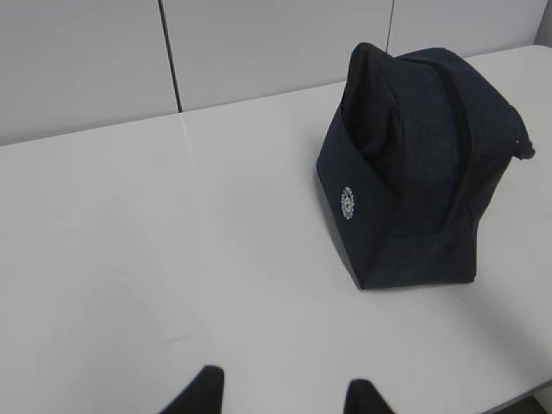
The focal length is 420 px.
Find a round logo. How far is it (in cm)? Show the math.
Location: (347, 203)
Edges: (348, 186), (348, 220)
Apparent size = 220 − 186 = 34 px
Real size ≈ 3.2 cm
Depth = focal length × real size / apparent size = 420 × 3.2 / 34 = 39.5 cm
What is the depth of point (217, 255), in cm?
42.2
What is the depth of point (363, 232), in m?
0.373
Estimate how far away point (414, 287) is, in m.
0.398
